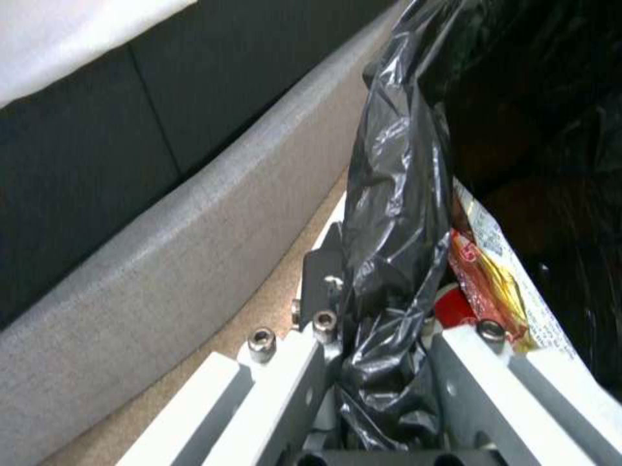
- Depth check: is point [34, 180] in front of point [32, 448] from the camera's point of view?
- Yes
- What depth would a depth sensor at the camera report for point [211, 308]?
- ~441 millimetres
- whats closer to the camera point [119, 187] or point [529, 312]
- Point [529, 312]
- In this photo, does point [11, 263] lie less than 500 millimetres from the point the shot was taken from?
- Yes
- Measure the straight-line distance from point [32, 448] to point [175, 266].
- ~243 millimetres
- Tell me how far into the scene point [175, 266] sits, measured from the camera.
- ~368 millimetres
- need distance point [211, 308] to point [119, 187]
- ~176 millimetres
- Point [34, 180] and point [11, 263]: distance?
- ~61 millimetres
